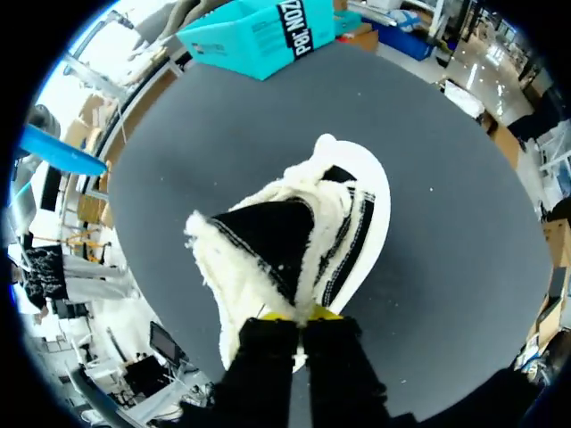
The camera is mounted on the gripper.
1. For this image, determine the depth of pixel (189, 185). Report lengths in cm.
26.4 centimetres
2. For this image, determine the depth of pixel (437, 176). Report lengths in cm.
19.9 centimetres
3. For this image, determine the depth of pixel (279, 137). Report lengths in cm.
24.4 centimetres
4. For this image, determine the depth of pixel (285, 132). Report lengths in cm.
24.4 centimetres
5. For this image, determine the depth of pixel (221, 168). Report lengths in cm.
25.5 centimetres
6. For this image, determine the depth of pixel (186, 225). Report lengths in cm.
25.6 centimetres
